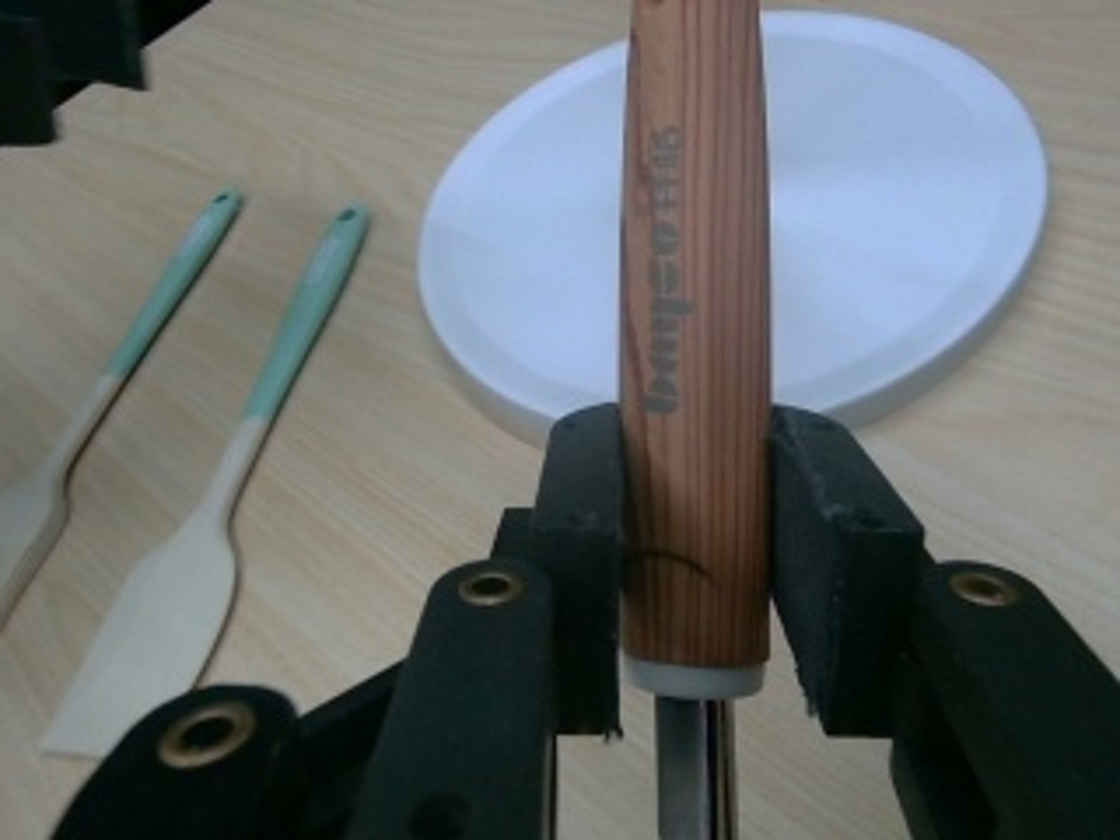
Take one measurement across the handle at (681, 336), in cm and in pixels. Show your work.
True span: about 1.7 cm
Edge pixels: (621, 336), (768, 336)
Span in the image = 768 - 621 = 147 px
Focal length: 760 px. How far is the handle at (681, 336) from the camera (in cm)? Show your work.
Depth = focal length * true span / span in the image = 760 * 1.7 / 147 = 8.8 cm
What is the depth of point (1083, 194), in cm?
23.5
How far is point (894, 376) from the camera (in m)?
0.199
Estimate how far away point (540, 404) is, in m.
0.220
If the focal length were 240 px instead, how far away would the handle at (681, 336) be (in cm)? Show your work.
Depth = focal length * true span / span in the image = 240 * 1.7 / 147 = 2.8 cm
